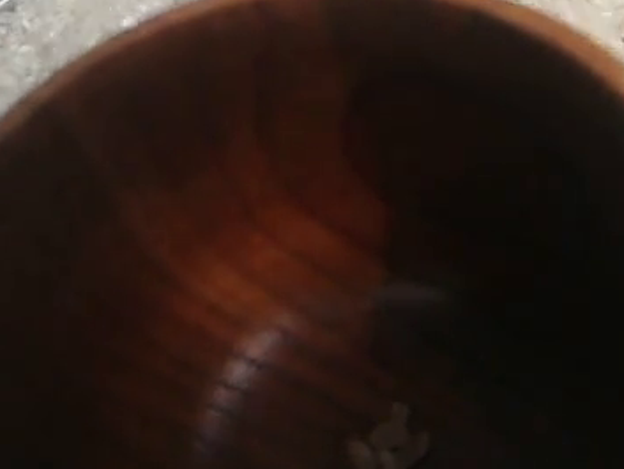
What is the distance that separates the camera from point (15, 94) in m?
0.195

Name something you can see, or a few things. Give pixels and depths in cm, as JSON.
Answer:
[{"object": "wooden cup", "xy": [313, 292], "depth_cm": 12.7}]

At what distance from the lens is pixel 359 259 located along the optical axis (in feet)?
0.414

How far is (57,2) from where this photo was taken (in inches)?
8.17

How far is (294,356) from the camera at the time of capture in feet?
0.414

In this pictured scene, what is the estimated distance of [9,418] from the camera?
0.095 metres
